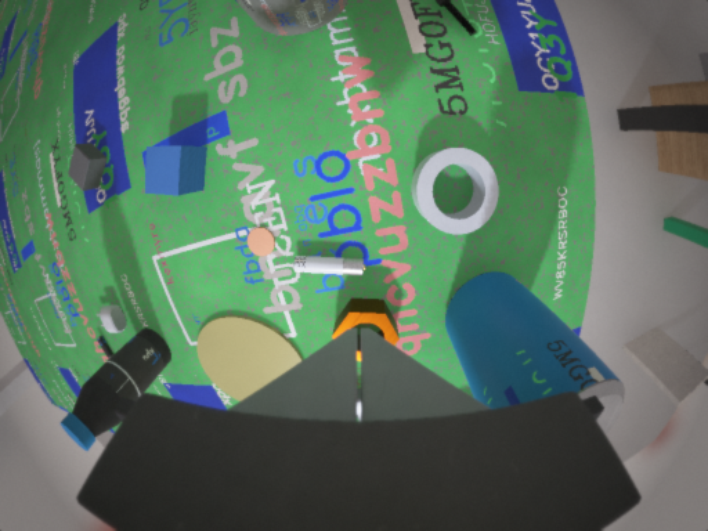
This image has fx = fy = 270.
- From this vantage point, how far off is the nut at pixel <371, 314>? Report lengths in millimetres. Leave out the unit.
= 168
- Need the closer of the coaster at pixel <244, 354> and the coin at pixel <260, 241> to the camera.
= coin
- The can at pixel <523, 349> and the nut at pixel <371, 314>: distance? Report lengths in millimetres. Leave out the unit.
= 93
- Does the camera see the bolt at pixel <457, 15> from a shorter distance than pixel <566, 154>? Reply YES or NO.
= YES
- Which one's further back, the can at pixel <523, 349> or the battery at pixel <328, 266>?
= battery
